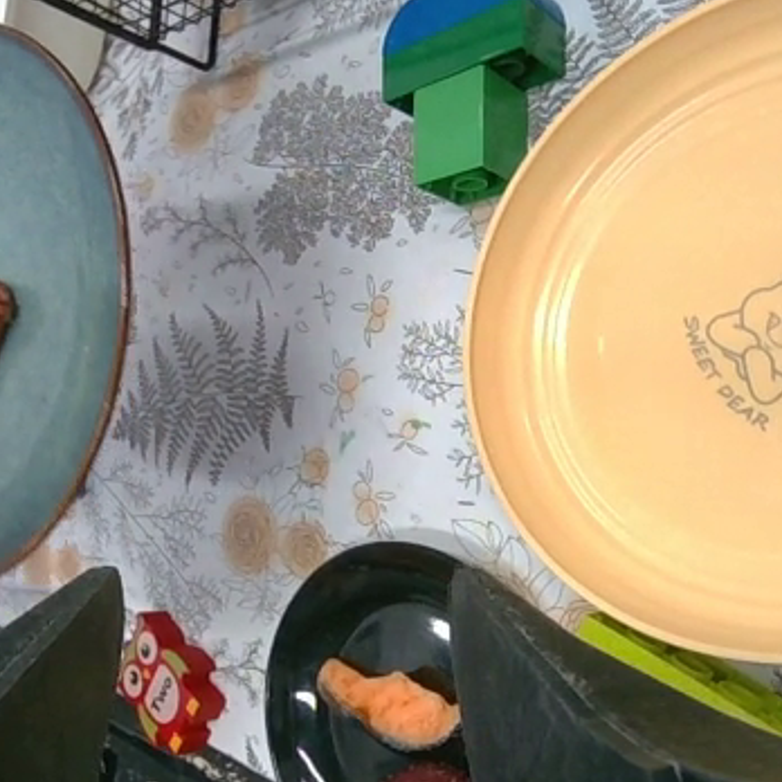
teleop here, will the green brick @ [468, 117] fit between the pads at 27 mm open? Return JSON. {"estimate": false}
I'm trying to tell which is farther from the camera, the green brick @ [468, 117] or the black plate. Return JSON. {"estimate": "black plate"}
What is the distance between the green brick @ [468, 117] and the black plate @ [369, 612], measured point to point? Use millimetres. Return JSON. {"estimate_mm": 198}
